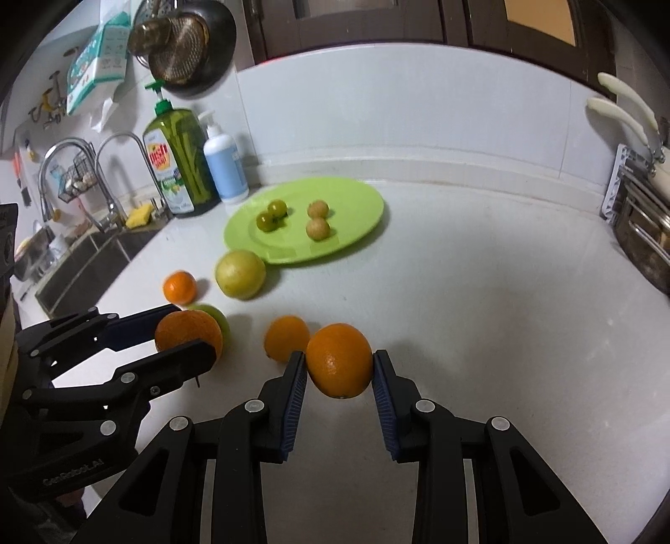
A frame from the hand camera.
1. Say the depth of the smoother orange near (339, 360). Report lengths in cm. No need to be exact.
11 centimeters
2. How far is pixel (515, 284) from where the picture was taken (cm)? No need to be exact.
23 centimeters
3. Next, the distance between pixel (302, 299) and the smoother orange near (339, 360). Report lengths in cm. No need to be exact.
15 centimeters
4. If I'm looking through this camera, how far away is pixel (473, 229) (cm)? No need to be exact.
30 centimeters
